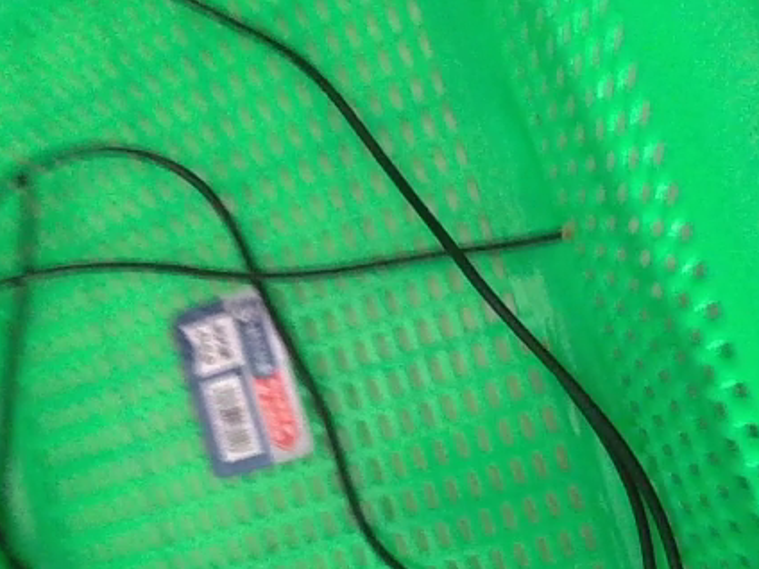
The green basket near <593, 86> — depth?

13.9 cm

What is the true 3D distance from the small label near <235, 360> to the green basket near <593, 86>?

13.1 cm

